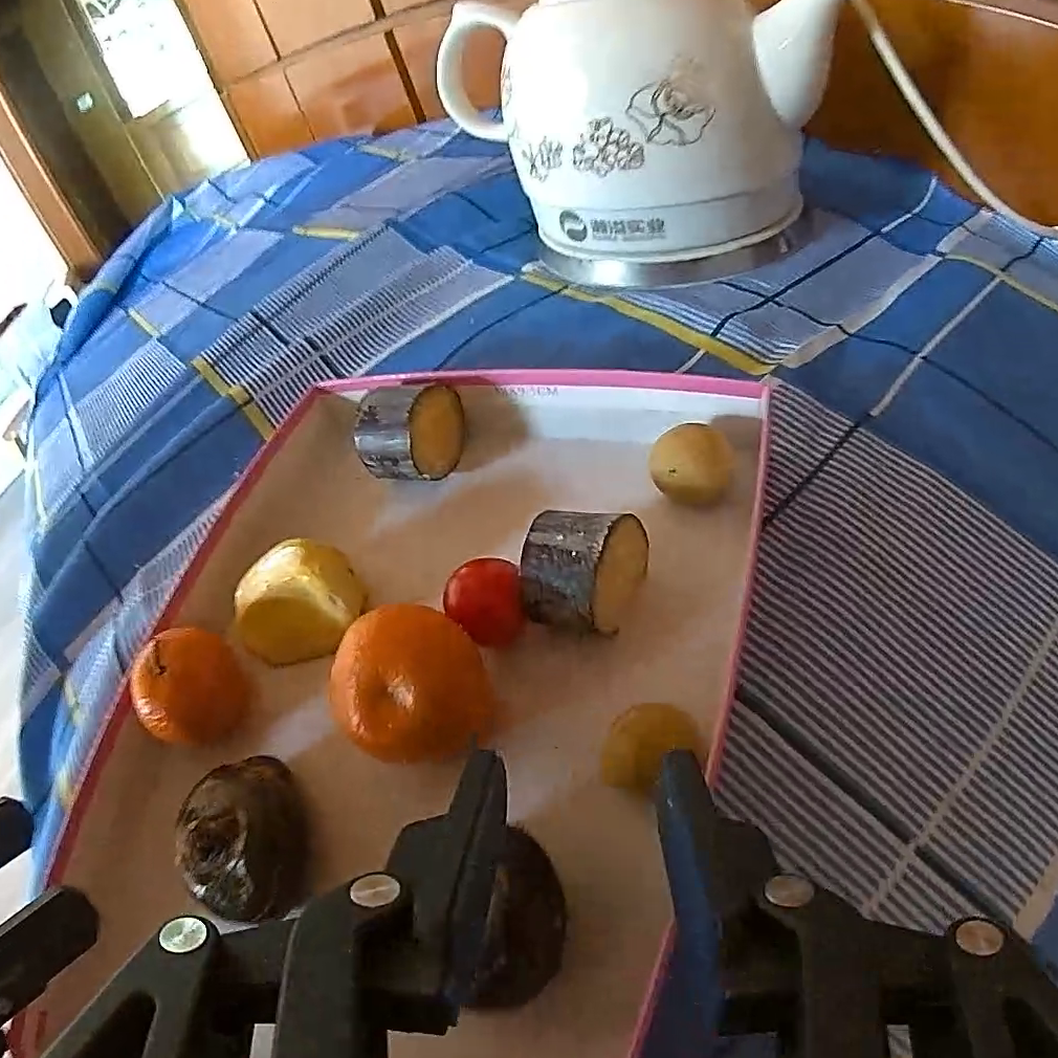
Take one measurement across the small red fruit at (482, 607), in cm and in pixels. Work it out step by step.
Real size ≈ 2.5 cm
Opposite edges: (476, 558), (488, 646)
Size in the image = √((488 - 476)² + (646 - 558)²) = 89 px
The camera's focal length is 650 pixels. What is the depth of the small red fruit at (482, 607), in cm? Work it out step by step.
Distance = focal length × real size / size in the image = 650 × 2.5 / 89 = 18.3 cm
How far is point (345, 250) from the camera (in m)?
0.364
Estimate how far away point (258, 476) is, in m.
0.229
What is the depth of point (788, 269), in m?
0.277
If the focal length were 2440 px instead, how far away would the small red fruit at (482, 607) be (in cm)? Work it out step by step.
Distance = focal length × real size / size in the image = 2440 × 2.5 / 89 = 68.5 cm
